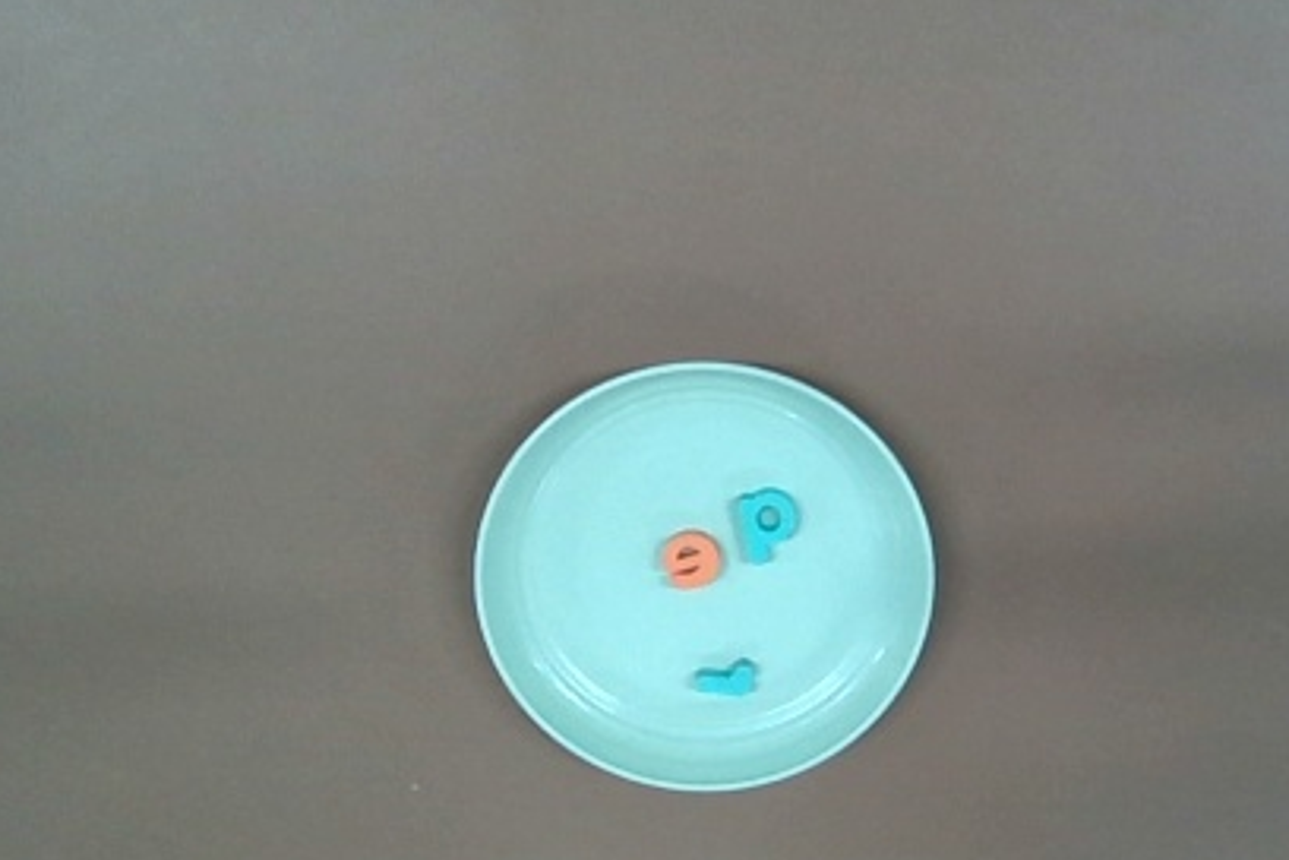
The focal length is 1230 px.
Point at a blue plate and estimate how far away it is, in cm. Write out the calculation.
Location: (706, 551)
Endpoints: (475, 577), (933, 577)
Apparent span = 933 - 475 = 458 px
True span ≈ 19.8 cm
Depth = focal length × true span / apparent span = 1230 × 19.8 / 458 = 53.2 cm
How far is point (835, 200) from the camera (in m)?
0.51
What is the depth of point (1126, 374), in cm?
53.6
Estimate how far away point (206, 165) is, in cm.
49.6
